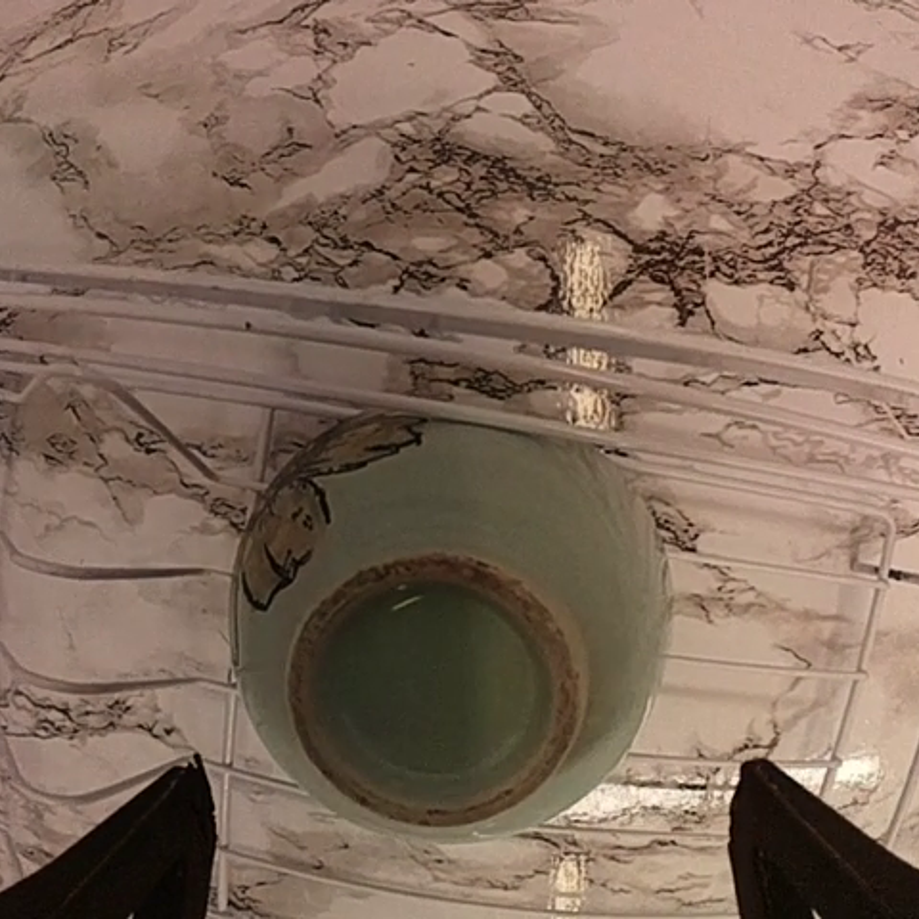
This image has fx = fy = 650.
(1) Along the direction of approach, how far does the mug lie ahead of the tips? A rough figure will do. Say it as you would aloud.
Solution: three centimetres
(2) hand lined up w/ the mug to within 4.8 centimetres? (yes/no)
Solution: yes
